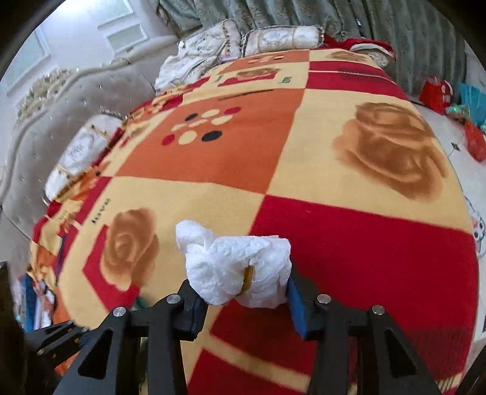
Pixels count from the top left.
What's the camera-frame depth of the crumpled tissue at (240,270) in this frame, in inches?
Looks like 3.3 inches.

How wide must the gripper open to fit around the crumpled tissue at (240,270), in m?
Probably around 0.034 metres.

